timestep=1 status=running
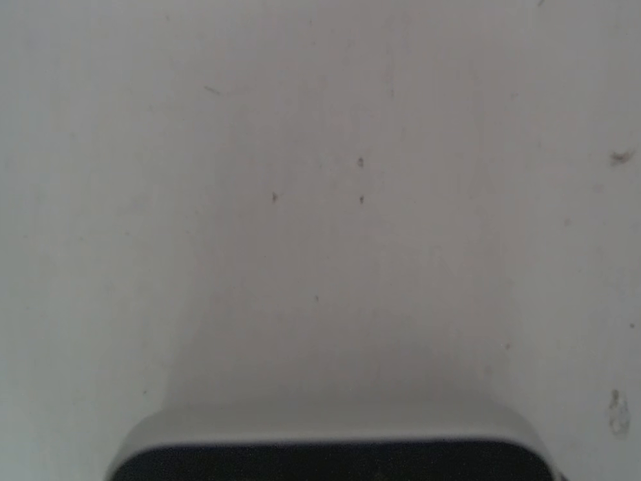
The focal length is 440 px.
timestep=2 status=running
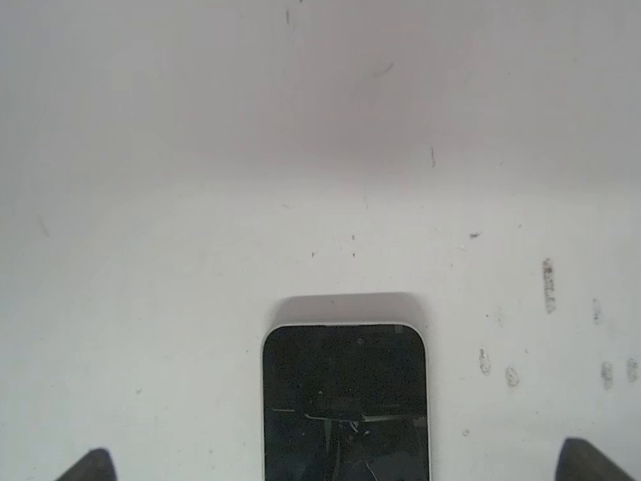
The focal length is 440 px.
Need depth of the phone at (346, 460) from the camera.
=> approximately 187 mm
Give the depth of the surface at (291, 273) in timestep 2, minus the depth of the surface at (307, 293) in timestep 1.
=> 102 mm
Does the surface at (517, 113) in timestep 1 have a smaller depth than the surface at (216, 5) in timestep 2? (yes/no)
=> yes
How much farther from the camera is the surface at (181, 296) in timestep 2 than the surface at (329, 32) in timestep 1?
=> 110 mm
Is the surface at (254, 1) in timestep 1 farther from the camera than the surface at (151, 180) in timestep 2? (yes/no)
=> no
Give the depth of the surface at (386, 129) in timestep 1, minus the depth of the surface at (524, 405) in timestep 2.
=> -96 mm
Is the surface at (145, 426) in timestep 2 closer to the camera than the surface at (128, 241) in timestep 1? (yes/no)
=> no
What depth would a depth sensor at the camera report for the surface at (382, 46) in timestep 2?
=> approximately 200 mm
